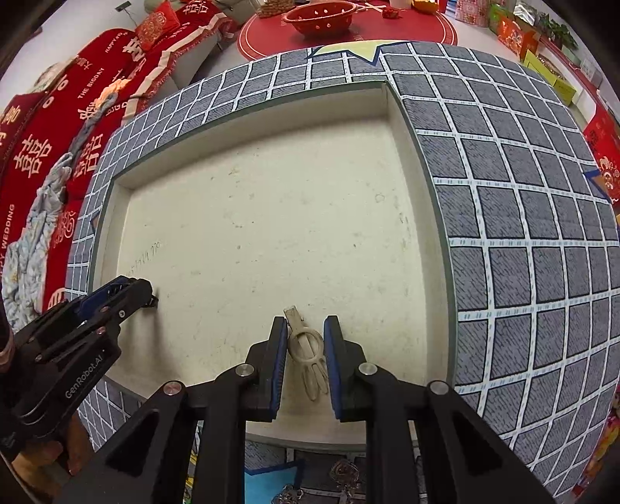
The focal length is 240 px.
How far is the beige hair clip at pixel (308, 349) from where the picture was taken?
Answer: 12.7 cm.
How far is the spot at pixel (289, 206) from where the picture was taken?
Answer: 15.1 cm.
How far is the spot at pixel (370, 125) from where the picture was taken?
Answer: 14.9 cm.
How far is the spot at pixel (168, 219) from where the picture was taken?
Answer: 18.3 cm.
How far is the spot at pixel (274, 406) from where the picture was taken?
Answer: 6.3 cm.
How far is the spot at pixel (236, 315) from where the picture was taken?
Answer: 14.5 cm.
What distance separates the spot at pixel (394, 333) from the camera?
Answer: 11.9 cm.
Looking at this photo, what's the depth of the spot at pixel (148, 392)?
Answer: 15.6 cm.
